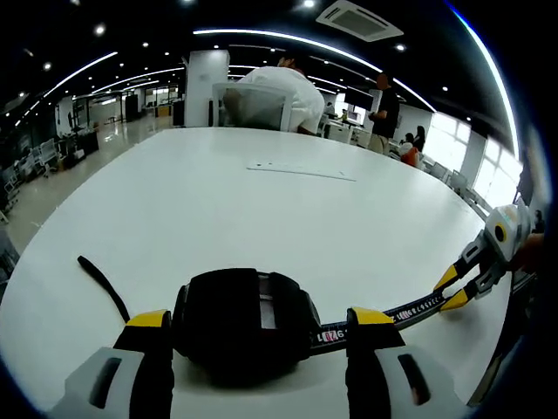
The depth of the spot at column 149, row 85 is 389.5 centimetres.
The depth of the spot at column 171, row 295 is 15.2 centimetres.
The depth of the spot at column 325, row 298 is 17.0 centimetres.
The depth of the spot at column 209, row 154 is 46.0 centimetres.
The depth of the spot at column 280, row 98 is 86.7 centimetres.
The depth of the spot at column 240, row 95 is 86.9 centimetres.
